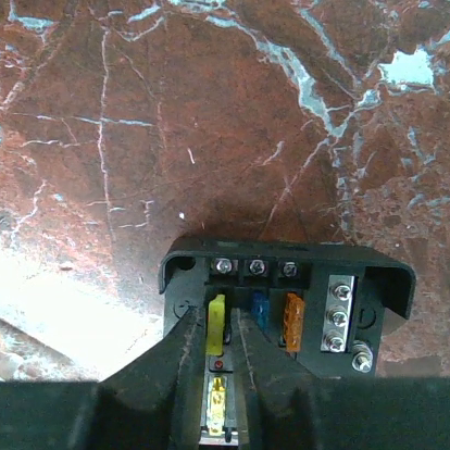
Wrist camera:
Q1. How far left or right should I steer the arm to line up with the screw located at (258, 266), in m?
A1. right by 0.019 meters

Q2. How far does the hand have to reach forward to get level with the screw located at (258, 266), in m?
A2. approximately 0.015 meters

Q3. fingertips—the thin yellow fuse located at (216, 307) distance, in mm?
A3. approximately 7 millimeters

